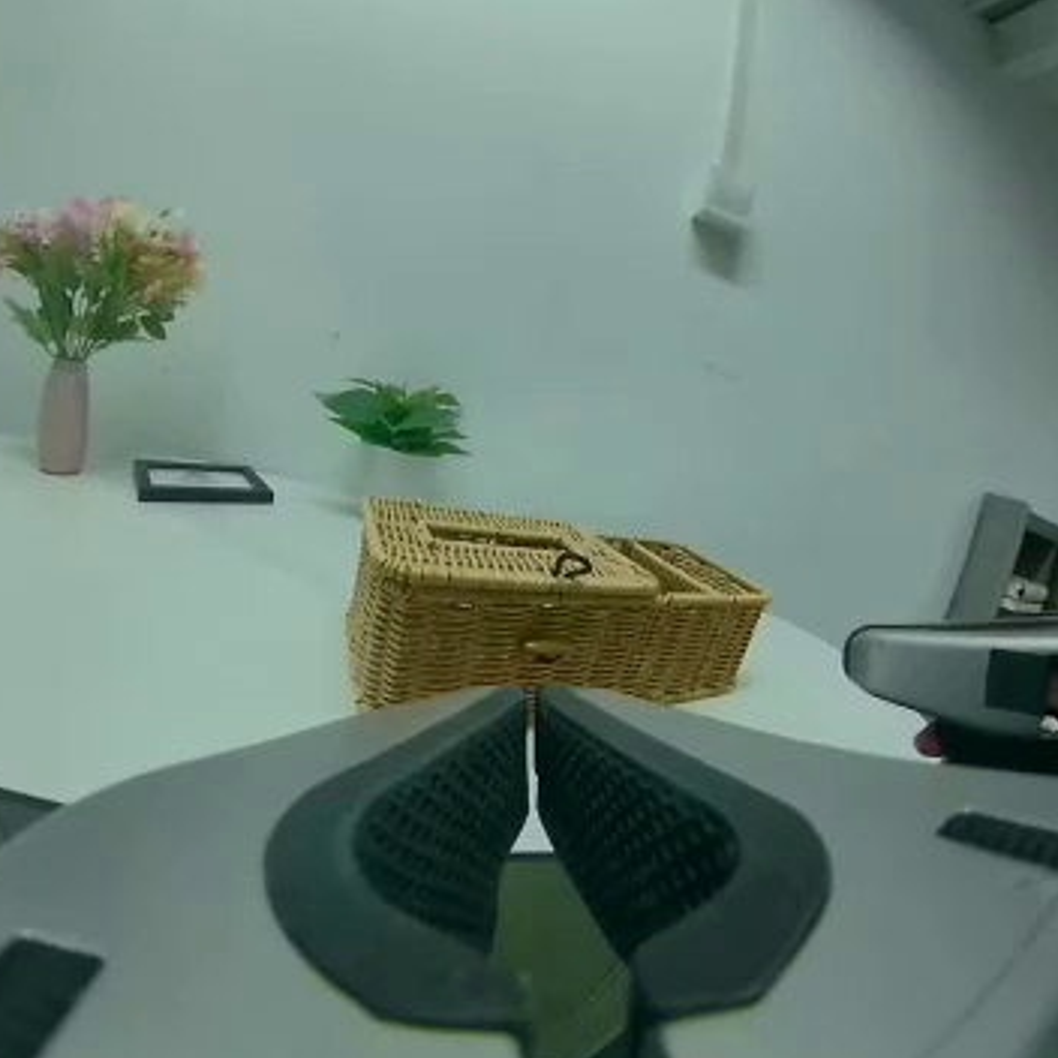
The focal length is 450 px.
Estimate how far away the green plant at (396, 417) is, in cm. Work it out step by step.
Real span ≈ 15.7 cm
Edge pixels: (330, 409), (458, 426)
Span in pixels = √((458 - 330)² + (426 - 409)²) = 129 px
Distance = focal length × real span / span in pixels = 450 × 15.7 / 129 = 54.8 cm
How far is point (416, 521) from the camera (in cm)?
30.1
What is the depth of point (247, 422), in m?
0.622
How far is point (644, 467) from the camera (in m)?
0.742
